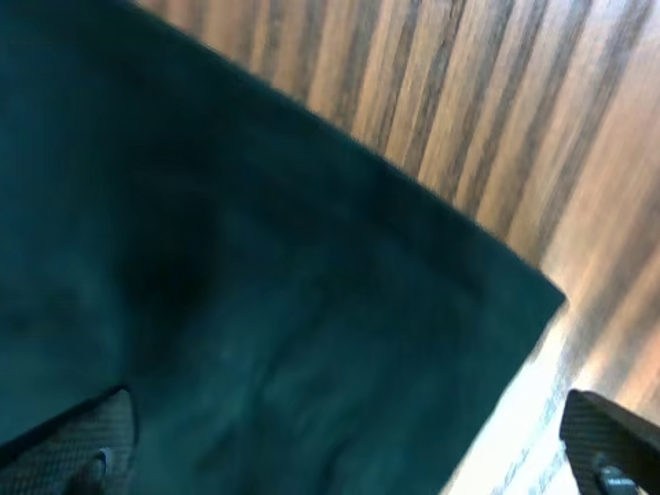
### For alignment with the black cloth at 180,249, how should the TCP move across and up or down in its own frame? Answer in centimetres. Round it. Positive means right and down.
-4, -3

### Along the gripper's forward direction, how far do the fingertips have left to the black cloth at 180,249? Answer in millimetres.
15

